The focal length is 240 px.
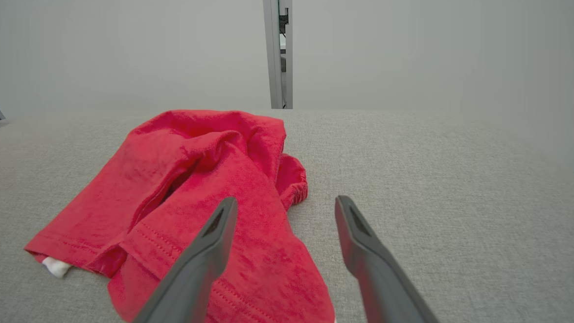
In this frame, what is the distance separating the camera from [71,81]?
1.925 feet

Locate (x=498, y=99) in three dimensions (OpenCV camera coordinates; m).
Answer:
(0.485, -0.143, 0.545)

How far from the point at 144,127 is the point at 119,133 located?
0.160m

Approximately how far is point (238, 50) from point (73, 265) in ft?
1.583

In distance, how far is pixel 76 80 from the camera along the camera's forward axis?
1.921 feet

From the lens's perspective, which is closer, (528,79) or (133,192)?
(133,192)

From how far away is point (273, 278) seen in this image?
13.3 centimetres

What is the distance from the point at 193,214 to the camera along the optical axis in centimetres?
14.1

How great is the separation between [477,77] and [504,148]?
0.315 meters

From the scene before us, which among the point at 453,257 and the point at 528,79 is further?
the point at 528,79

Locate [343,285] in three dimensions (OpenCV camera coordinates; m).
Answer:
(0.037, 0.082, 0.159)

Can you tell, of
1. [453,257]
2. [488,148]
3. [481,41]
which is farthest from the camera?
[481,41]

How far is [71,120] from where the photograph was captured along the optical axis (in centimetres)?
34.9

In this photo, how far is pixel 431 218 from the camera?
0.664ft

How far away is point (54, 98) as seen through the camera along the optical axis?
0.616 meters

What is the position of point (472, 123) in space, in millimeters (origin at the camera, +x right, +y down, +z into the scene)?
(270, -56, 349)

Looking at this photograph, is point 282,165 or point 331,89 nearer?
point 282,165

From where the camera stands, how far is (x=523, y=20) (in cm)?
45.4

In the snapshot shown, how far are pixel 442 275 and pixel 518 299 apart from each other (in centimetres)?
4.8

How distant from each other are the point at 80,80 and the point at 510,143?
87.9 cm

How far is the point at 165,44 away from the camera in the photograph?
0.527 metres

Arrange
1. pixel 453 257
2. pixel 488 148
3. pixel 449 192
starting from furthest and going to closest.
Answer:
pixel 488 148 → pixel 449 192 → pixel 453 257

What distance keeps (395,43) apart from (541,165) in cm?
34.3
